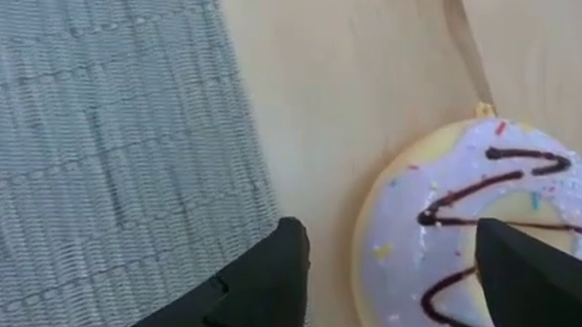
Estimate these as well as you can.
Under 0.03 m from my fingertips to the white-lilac donut at pixel [426, 259]? True or false? Answer: True
